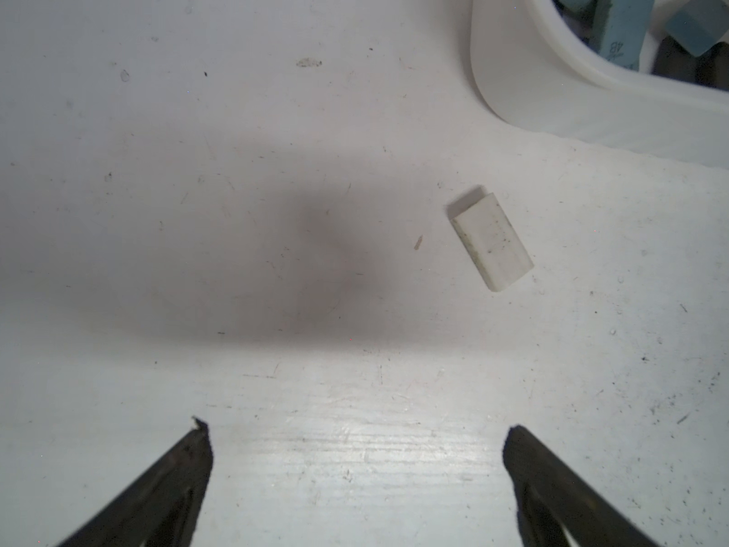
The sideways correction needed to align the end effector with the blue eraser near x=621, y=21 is thirteen centimetres to the right.
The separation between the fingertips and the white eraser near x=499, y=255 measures twelve centimetres.
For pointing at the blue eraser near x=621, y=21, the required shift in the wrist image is up.
